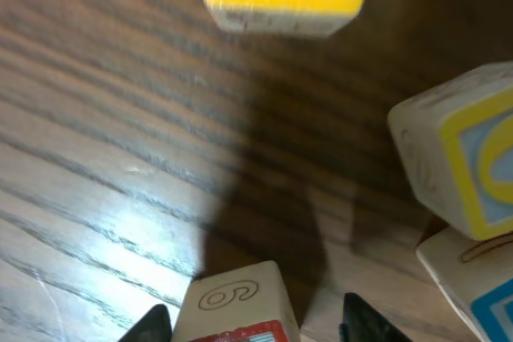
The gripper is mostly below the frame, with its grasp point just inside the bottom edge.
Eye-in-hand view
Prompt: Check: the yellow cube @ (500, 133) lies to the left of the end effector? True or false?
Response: False.

